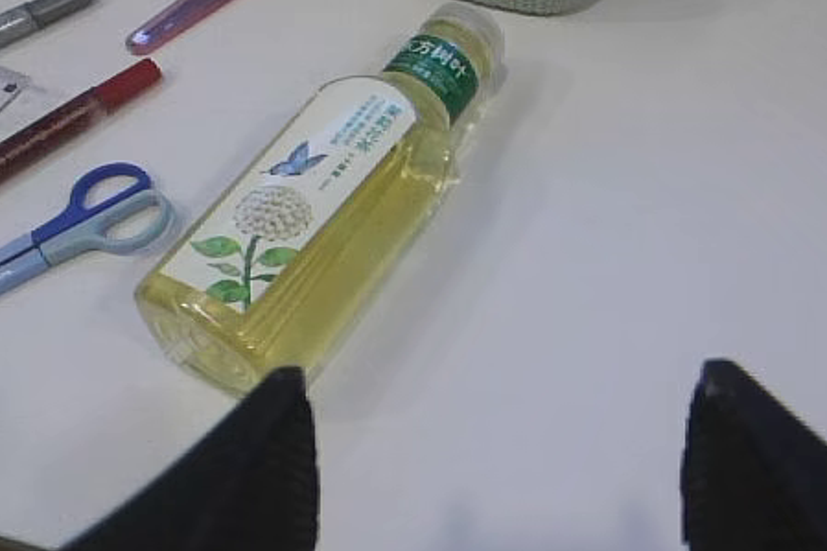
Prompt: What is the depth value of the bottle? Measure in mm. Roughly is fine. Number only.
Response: 338

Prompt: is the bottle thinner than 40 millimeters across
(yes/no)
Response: No

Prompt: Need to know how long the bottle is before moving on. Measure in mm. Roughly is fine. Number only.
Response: 204

